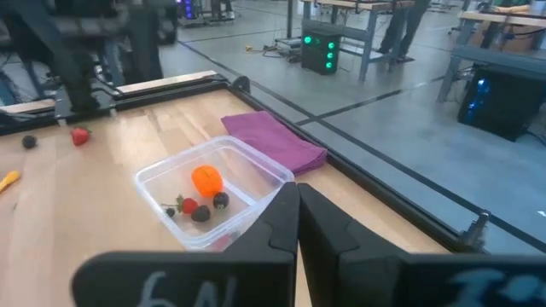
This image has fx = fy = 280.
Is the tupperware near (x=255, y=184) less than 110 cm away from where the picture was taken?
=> yes
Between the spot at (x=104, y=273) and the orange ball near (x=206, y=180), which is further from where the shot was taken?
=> Probably the orange ball near (x=206, y=180).
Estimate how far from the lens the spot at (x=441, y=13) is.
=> Its depth is about 587 cm.
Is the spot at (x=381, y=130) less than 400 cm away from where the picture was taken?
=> yes
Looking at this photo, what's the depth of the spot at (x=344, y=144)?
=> 218 cm from the camera.
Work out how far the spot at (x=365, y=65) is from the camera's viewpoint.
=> Estimated at 327 cm.
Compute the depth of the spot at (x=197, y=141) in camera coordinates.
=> 58 cm or so.
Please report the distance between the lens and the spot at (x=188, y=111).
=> The camera is 70 cm from the spot at (x=188, y=111).
